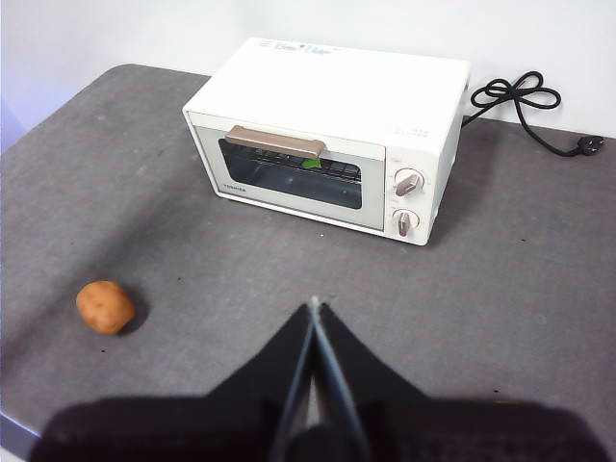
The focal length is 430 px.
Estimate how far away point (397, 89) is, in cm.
58.9
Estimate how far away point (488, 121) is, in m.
0.844
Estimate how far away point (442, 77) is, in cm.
59.7
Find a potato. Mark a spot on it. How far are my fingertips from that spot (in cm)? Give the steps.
Where the fingertips would meet: at (315, 313), depth ≈ 13.4 cm
Potato: at (106, 308), depth ≈ 58.4 cm
Forward = object depth - fingertip depth = 58.4 - 13.4 = 45.0 cm
Right of the fingertips ≈ -28.0 cm
Down from the fingertips ≈ 8.0 cm
Straight-line distance = √(forward² + right² + down²) = √(45.0² + (-28.0)² + 8.0²) = 53.6 cm
